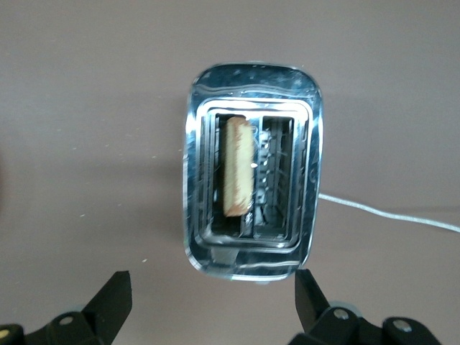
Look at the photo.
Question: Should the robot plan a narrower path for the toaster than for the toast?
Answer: no

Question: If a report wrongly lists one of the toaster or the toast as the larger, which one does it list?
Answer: the toast

